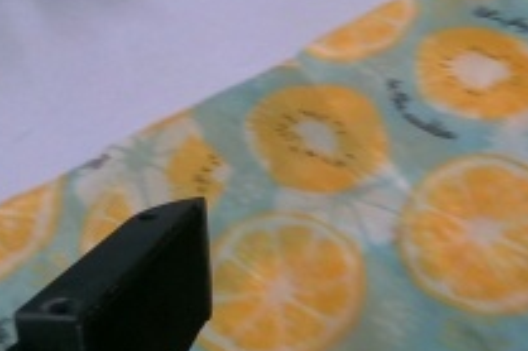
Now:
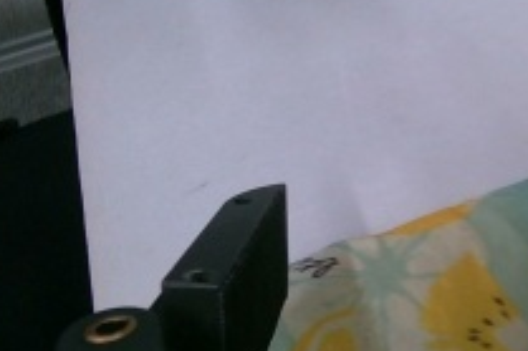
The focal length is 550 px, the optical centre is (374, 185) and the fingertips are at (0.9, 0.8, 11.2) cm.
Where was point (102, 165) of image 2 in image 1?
out of view
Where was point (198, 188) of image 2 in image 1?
[25, 134]
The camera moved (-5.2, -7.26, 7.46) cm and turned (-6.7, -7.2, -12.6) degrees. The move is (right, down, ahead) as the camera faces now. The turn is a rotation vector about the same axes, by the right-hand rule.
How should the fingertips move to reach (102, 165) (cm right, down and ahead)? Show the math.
Same point in image 1: out of view, so can't triangulate
Depth ≈ 15.7 cm
Right of the camera = (x - centre x) * depth / focal length = (102 - 374) * 15.7 / 550 = -7.8 cm
Down from the camera = (y - centre y) * depth / focal length = (165 - 185) * 15.7 / 550 = -0.6 cm
From the fingertips = (right, down, depth) - fingertips = (-7.8, -0.6, 15.7) - (0.9, 0.8, 11.2) = (-8.7, -1.4, 4.5) cm
Between the fingers? no
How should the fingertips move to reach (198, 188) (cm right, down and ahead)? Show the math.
Same point in image 1: (25, 134)
Lens distortion: small
Corrected for the turn = (25, 134) rotated by (6.7, 7.2, 12.6) degrees = (133, 9)
Disparity in y = 9 - 188 = -179 px
Pixels from centre = 9 - 185 = -176 px
Depth = (focal length * move down - pixels from centre * move ahead) / disparity = (550 * (-7.26) - (-176) * 7.46) / (-179) = (-3993 - (-1312.96)) / (-179) = -2680.04 / (-179) = 15.0 cm
Right of the camera = (x - centre x) * depth / focal length = (198 - 374) * 15.0 / 550 = -4.8 cm
Down from the camera = (y - centre y) * depth / focal length = (188 - 185) * 15.0 / 550 = 0.1 cm
From the fingertips = (right, down, depth) - fingertips = (-4.8, 0.1, 15.0) - (0.9, 0.8, 11.2) = (-5.7, -0.7, 3.8) cm
Between the fingers? no
